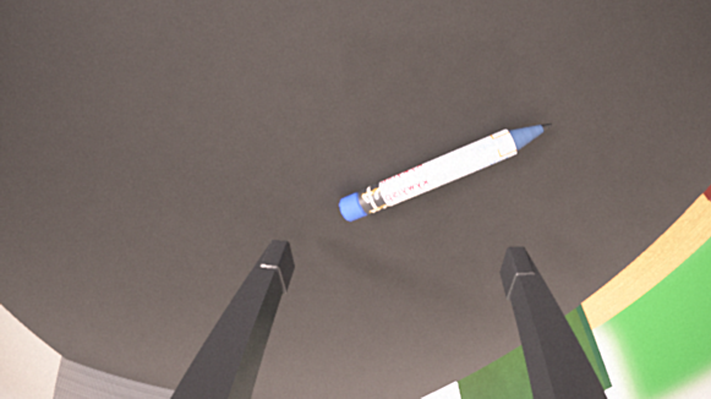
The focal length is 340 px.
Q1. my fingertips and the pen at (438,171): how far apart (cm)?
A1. 4.4 centimetres

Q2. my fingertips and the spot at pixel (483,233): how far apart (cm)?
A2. 6.1 centimetres

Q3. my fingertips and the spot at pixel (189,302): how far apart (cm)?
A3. 17.1 centimetres

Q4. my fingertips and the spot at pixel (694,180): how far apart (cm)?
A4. 23.0 centimetres

